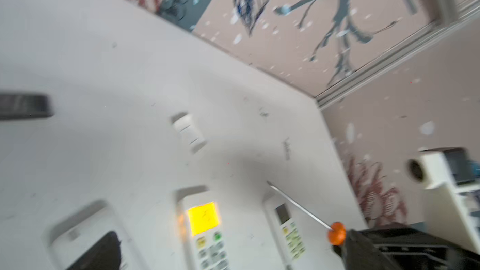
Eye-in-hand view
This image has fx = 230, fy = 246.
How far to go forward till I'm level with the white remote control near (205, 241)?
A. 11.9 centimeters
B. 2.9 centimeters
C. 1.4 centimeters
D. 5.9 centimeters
A. 11.9 centimeters
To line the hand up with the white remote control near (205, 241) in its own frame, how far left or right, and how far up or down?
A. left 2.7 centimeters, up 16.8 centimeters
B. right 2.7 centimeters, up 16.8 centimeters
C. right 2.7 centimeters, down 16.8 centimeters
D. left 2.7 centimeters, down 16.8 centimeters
D. left 2.7 centimeters, down 16.8 centimeters
